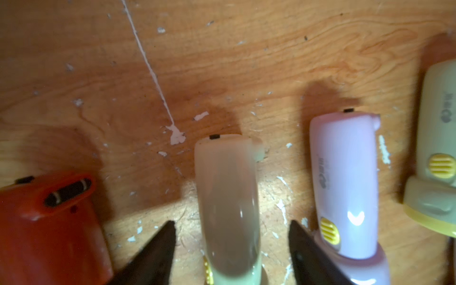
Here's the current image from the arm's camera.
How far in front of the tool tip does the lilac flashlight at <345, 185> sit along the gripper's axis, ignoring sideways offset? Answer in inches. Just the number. 0.6
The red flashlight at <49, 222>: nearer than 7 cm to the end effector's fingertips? no
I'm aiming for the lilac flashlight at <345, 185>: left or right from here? right
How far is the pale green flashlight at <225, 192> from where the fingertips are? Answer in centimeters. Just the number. 2.8
